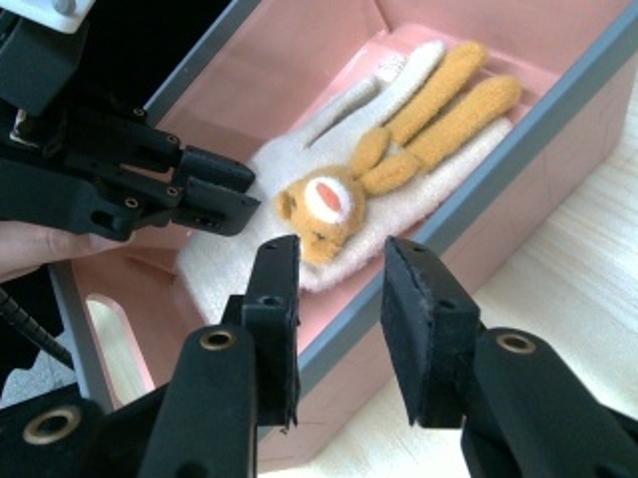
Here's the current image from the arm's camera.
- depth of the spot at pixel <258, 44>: 26.4 centimeters
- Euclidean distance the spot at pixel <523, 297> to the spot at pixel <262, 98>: 19.8 centimeters
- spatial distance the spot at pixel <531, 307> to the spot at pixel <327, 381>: 9.9 centimeters
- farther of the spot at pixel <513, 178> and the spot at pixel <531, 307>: the spot at pixel <531, 307>
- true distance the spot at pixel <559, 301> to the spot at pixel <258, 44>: 21.6 centimeters
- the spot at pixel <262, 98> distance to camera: 28.8 centimeters
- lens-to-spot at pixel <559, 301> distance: 18.9 centimeters
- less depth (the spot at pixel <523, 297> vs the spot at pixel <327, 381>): the spot at pixel <327, 381>
